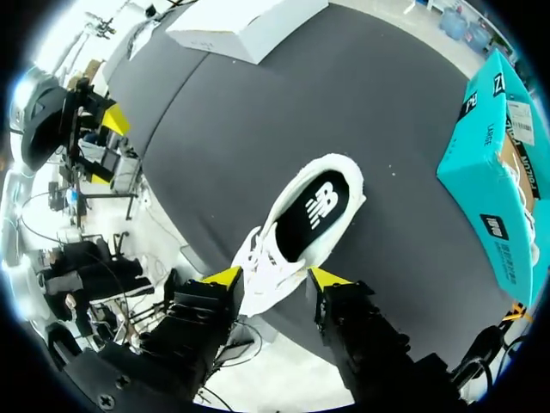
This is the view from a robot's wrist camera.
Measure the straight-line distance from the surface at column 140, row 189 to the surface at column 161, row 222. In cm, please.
Roughly 50.0 cm.
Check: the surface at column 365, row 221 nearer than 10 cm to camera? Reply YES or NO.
NO
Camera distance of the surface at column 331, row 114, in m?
Maybe 0.261 m.
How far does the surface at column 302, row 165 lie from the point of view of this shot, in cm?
Estimated at 27.9 cm.
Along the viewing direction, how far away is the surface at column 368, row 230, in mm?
250 mm, roughly.
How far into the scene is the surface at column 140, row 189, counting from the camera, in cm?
Estimated at 152.9 cm.
